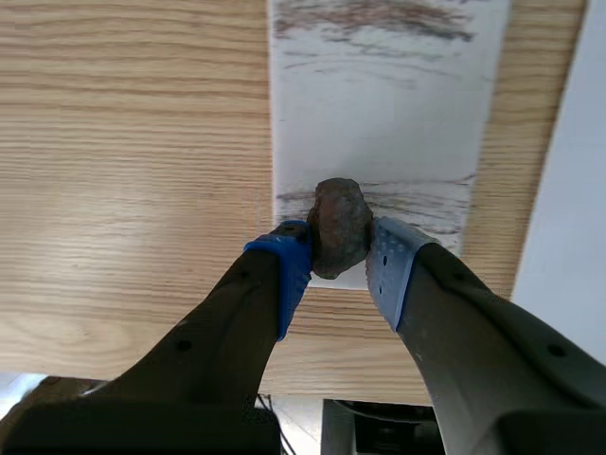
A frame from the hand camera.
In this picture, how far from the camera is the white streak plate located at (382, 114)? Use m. About 0.102 meters.
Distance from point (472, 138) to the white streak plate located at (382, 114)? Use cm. About 2.6 centimeters.
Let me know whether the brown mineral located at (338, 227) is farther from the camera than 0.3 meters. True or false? False.
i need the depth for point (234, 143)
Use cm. About 12.1 centimeters.
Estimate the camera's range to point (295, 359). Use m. About 0.157 meters.
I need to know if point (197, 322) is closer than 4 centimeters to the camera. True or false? False.
